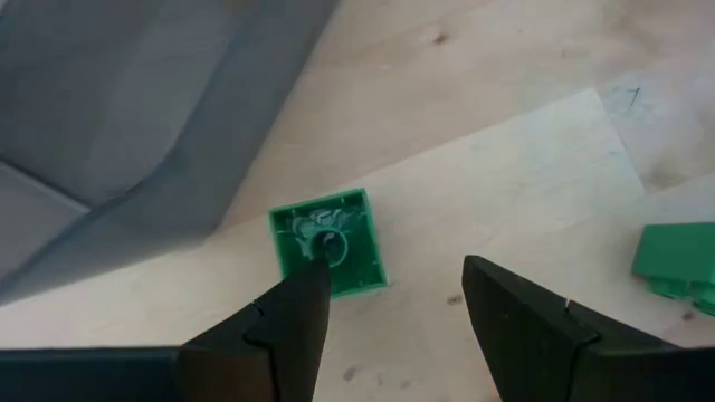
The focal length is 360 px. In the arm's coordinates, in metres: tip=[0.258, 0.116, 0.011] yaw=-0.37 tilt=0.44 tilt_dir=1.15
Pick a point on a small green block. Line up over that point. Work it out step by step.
Small green block: at (327, 242)
Spot straight below the gripper: (388, 263)
Gap right in the image: about -0.020 m
Gap up in the image: about 0.008 m
Image right, in the arm's axes = (cos(yaw), sin(yaw)) = (cos(-0.37), sin(-0.37)) = (0.932, -0.362)
Image up, in the arm's axes = (-sin(yaw), cos(yaw)) = (0.362, 0.932)
Move = gap right * image right + gap up * image up = -0.020 * (0.932, -0.362) + 0.008 * (0.362, 0.932) = (-0.016, 0.015) m
New position = tip + move = (0.258, 0.116) + (-0.016, 0.015) = (0.242, 0.131) m
Length of the move = sqrt((-0.016)^2 + 0.015^2) = 0.022 m
Lined up to begin with (within 0.02 m)? 0.022 >= 0.02, so no
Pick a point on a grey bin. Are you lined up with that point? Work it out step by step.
Grey bin: at (133, 101)
Spot straight below the gripper: (388, 263)
Gap right in the image: about -0.095 m
Gap up in the image: about 0.061 m
Image right, in the arm's axes = (cos(yaw), sin(yaw)) = (cos(-0.37), sin(-0.37)) = (0.932, -0.362)
Image up, in the arm's axes = (-sin(yaw), cos(yaw)) = (0.362, 0.932)
Move = gap right * image right + gap up * image up = -0.095 * (0.932, -0.362) + 0.061 * (0.362, 0.932) = (-0.066, 0.091) m
New position = tip + move = (0.258, 0.116) + (-0.066, 0.091) = (0.192, 0.207) m
Length of the move = sqrt((-0.066)^2 + 0.091^2) = 0.112 m
Lined up (within 0.02 m)? 0.112 >= 0.02, so no
